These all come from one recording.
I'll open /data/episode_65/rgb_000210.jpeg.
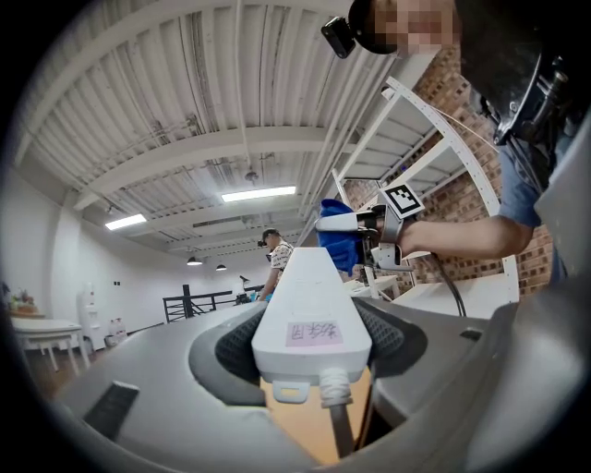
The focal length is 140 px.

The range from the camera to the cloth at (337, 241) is 23 centimeters.
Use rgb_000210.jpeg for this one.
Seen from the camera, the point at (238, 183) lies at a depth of 245 centimeters.
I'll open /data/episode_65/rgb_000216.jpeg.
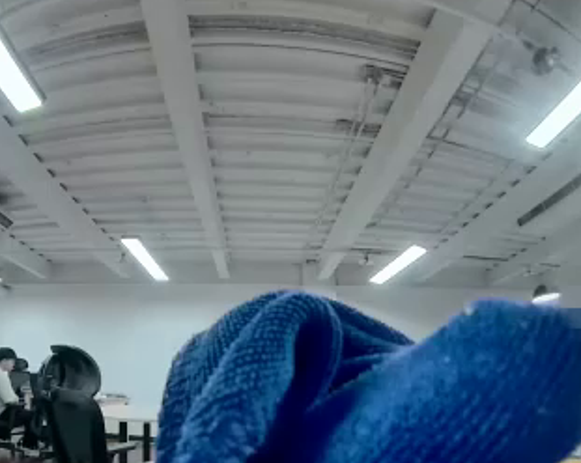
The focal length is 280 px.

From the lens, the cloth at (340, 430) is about 7 centimeters away.
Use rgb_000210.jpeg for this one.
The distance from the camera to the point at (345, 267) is 22 centimeters.
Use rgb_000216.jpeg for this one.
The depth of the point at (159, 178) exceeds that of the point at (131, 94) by 81 centimeters.
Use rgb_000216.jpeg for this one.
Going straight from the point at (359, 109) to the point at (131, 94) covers 166 centimeters.
